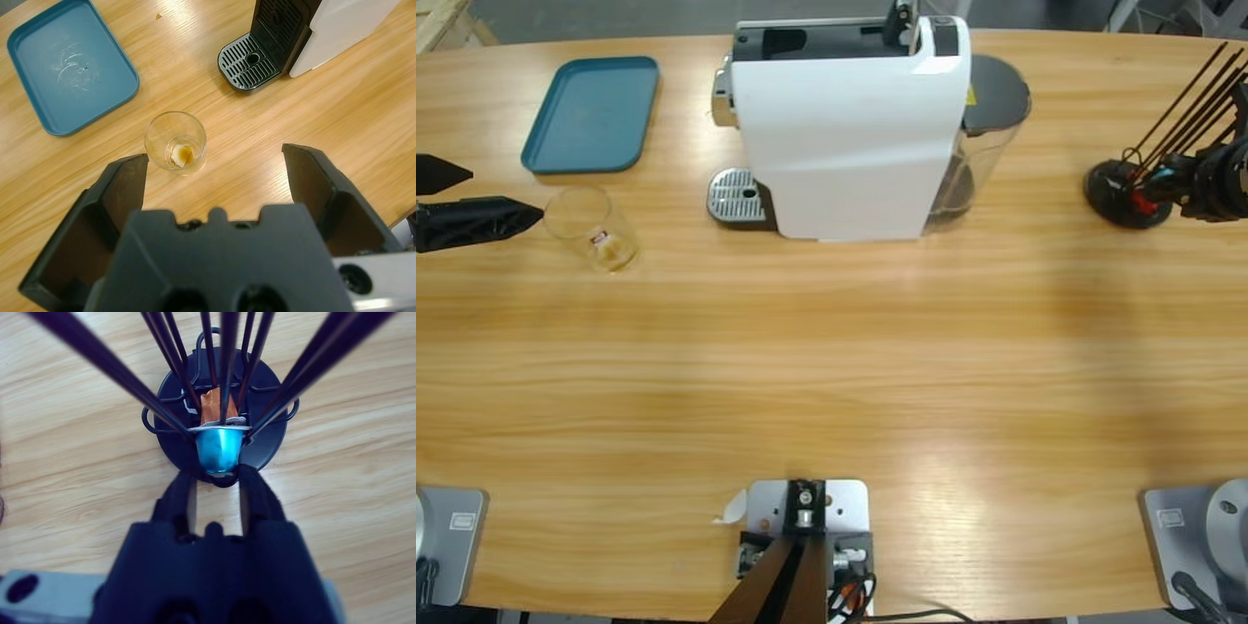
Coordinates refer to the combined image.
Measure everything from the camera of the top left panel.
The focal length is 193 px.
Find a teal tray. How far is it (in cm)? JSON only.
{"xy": [68, 65], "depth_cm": 32.2}
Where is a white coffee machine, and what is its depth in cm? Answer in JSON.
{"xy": [337, 26], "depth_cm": 22.8}
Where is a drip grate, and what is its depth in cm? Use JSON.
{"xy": [250, 60], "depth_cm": 29.7}
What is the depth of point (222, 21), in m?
0.332
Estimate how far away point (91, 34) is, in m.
0.329
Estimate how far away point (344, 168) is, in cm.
29.5
